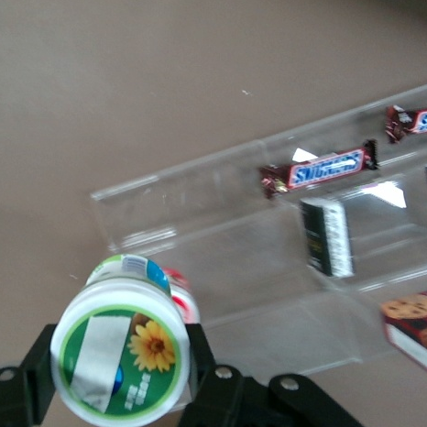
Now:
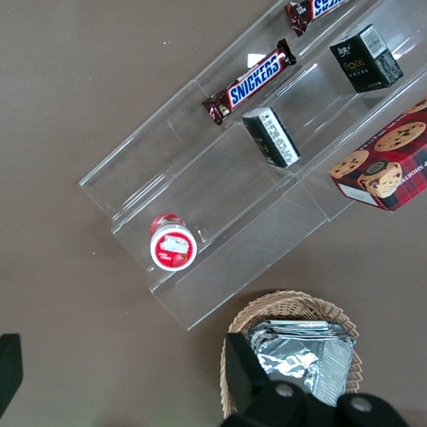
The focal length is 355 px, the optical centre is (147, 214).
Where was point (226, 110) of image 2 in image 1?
[282, 186]
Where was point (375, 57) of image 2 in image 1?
out of view
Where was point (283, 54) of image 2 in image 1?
[367, 155]
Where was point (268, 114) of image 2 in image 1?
[336, 210]
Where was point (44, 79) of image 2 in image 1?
[105, 73]
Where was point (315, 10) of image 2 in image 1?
[419, 124]
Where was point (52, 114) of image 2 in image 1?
[97, 112]
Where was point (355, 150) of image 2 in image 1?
[418, 293]
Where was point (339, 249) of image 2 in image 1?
[341, 391]
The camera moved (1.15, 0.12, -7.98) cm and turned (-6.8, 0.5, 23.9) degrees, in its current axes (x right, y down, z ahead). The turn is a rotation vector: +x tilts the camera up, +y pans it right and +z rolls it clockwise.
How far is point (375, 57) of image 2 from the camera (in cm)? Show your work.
In image 1: out of view, so can't triangulate
Depth ≈ 39.3 cm
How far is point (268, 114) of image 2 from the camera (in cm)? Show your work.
In image 1: (336, 210)
Lens distortion: small
Corrected for the turn = (336, 210) rotated by (6.8, -0.5, -23.9) degrees = (309, 92)
Disparity in x = 309 - 268 = 41 px
Pixels from centre = 309 - 147 = 162 px
Depth = (focal length · move right - pixels from centre · move ahead) / disparity = (355 · 1.15 - 162 · (-7.98)) / 41 = (408.25 - (-1292.76)) / 41 = 1701.01 / 41 = 41.5 cm
